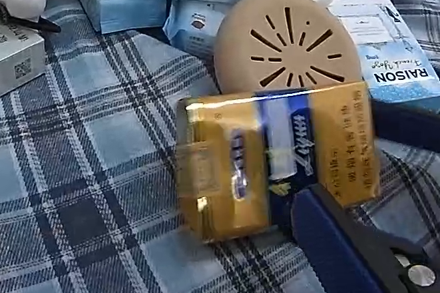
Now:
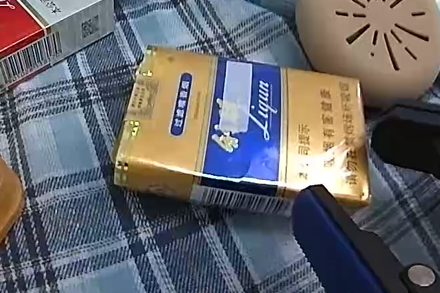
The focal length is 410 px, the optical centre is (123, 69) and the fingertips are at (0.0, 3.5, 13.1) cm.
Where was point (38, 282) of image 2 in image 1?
out of view
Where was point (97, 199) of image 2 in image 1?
[25, 225]
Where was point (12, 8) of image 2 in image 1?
out of view
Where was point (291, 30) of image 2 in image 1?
[209, 73]
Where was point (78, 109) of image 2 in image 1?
[10, 144]
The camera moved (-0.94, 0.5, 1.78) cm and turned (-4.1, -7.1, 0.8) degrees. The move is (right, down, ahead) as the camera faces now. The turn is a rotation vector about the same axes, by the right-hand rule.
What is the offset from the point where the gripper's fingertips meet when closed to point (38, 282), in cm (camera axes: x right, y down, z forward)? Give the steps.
Same point in image 1: out of view, so can't triangulate
Depth ≈ 11.7 cm
Right of the camera ≈ -2.7 cm
Down from the camera ≈ 6.8 cm
From the fingertips = (right, down, depth) - fingertips = (-2.7, 6.8, 11.7) - (0.0, 3.5, 13.1) = (-2.7, 3.3, -1.4) cm
Between the fingers? no
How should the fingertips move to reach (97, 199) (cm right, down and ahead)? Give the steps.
Same point in image 1: (25, 225)
Lens distortion: too large to triangulate
Depth ≈ 13.7 cm
Right of the camera ≈ -0.9 cm
Down from the camera ≈ 4.5 cm
From the fingertips = (right, down, depth) - fingertips = (-0.9, 4.5, 13.7) - (0.0, 3.5, 13.1) = (-0.9, 1.0, 0.6) cm
Between the fingers? maybe
